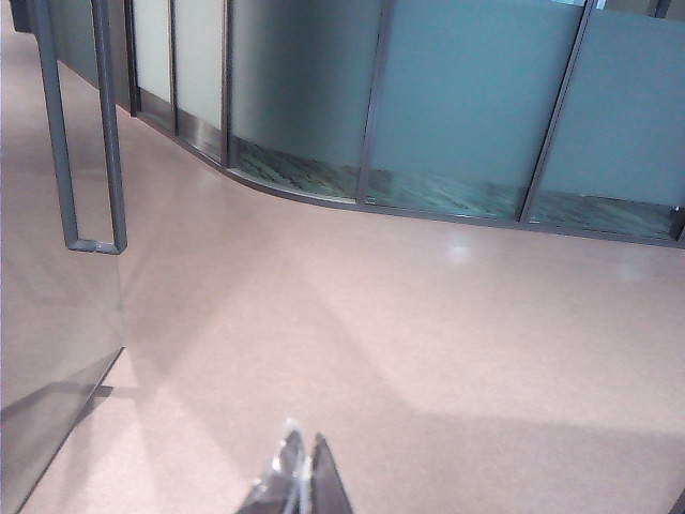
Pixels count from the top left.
Which is further into the scene, the surface at (76,333) or the surface at (164,182)? The surface at (164,182).
From the camera's point of view, is the surface at (408,103) or the surface at (150,64) farther away? The surface at (150,64).
Kindly provide the distance between the surface at (164,182) and the surface at (289,274). Write numbers in words. One hundred thirteen centimetres.
In terms of distance from the camera, by what margin does the surface at (289,274) exceed the surface at (180,475)? Write numbers in words. Eighty-five centimetres.
what is distance of the surface at (140,95) to the camera
Write numbers in words. Three hundred forty-three centimetres.
I'm wondering how far the surface at (150,64) is from the surface at (76,333). Write numbers in words. Two hundred fifty-eight centimetres.
